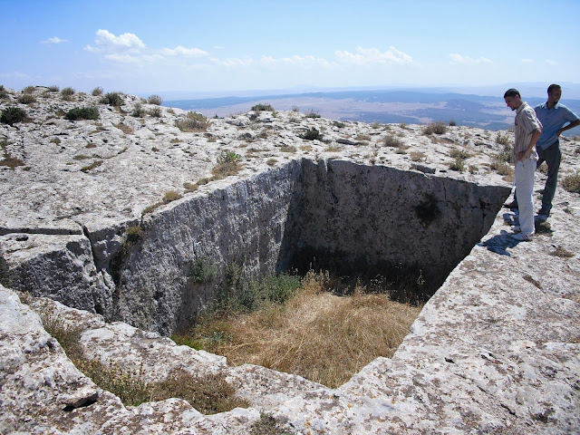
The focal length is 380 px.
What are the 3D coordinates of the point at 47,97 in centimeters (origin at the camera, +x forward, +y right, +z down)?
(1134, -717, -355)

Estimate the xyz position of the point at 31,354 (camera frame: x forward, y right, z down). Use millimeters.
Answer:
(2658, -1794, 952)

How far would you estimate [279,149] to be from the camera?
30.2 ft

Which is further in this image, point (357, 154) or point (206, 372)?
point (357, 154)

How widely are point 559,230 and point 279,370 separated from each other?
4730 millimetres

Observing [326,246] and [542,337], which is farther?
[326,246]

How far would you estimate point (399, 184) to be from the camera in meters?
8.12

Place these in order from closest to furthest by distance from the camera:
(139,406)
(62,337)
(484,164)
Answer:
(139,406) → (62,337) → (484,164)

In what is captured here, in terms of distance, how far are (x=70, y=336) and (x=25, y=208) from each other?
2804 mm

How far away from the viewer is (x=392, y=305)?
7.11 metres

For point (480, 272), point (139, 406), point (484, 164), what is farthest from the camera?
point (484, 164)

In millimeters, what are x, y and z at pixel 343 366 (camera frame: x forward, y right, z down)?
(5188, 730, 2017)

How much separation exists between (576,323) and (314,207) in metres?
5.63

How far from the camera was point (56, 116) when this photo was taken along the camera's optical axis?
9711 millimetres

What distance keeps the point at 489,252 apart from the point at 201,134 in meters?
7.36

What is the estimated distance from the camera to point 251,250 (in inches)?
300

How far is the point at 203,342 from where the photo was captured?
5711 millimetres

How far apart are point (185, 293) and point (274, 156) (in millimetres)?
3881

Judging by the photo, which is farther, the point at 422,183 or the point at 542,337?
the point at 422,183

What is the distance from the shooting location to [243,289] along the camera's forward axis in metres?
7.25

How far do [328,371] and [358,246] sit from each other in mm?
4067

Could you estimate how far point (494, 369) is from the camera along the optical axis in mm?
3197

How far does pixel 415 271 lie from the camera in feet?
26.9
